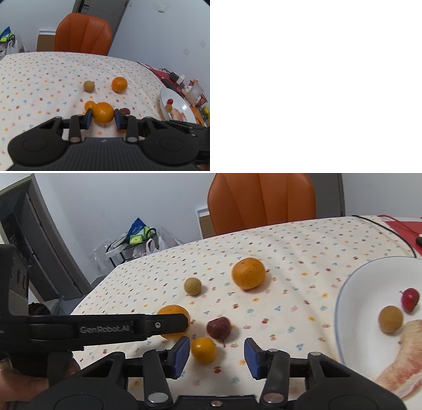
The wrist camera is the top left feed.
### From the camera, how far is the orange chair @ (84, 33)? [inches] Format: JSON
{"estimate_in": 30.1}

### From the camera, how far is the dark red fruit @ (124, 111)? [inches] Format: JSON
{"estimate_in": 7.8}

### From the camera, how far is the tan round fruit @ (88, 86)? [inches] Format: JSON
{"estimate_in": 8.9}

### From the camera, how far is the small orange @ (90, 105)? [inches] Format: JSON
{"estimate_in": 7.2}

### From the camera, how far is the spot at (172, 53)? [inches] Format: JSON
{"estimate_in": 30.6}

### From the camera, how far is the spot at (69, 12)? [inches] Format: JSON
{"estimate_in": 45.9}

